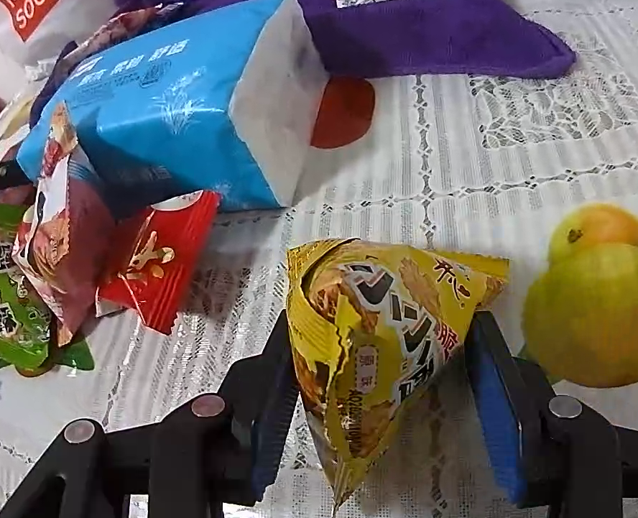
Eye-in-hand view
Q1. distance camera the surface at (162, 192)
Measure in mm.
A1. 188 millimeters

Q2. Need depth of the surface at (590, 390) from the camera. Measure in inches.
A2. 4.0 inches

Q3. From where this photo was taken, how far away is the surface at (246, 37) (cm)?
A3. 15.6 centimeters

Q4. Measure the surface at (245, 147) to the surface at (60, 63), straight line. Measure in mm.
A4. 262 millimeters

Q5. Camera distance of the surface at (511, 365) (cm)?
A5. 8.7 centimeters

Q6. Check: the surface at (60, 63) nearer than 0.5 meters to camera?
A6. yep

